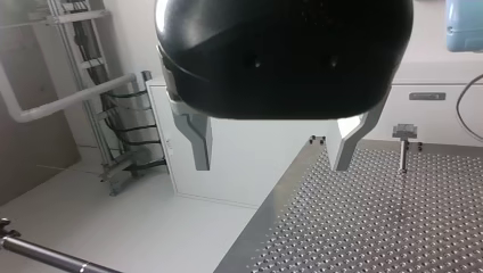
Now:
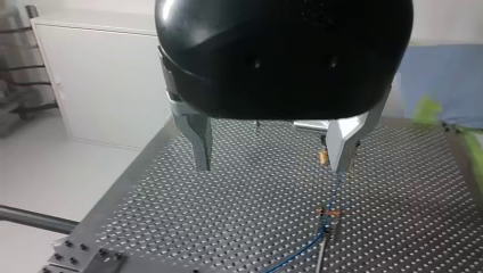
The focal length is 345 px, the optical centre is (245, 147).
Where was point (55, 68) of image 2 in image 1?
[165, 126]
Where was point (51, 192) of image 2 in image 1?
[157, 250]
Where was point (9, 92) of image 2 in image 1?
[124, 152]
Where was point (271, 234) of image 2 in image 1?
out of view
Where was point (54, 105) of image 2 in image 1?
[162, 162]
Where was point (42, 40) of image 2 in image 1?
[155, 100]
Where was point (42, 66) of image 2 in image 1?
[154, 126]
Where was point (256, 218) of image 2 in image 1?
out of view
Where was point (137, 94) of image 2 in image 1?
[241, 147]
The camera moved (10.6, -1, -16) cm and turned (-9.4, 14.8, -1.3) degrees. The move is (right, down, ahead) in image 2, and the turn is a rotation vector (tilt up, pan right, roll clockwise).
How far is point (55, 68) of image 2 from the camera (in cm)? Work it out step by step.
Same point in image 1: (165, 126)
Lens distortion: small
Without the rotation = (165, 126) rotated by (9.4, -14.8, 1.3) degrees = (60, 59)
Shift in y = 59 - 68 = -9 px, too small to triangulate
Depth by eye ≈ 183.7 cm
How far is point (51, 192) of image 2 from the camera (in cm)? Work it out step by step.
Same point in image 1: (157, 250)
Lens distortion: small
Without the rotation = (157, 250) rotated by (9.4, -14.8, 1.3) degrees = (56, 195)
Shift in x = 56 - 51 = 5 px, too small to triangulate
Depth by eye ≈ 174.2 cm
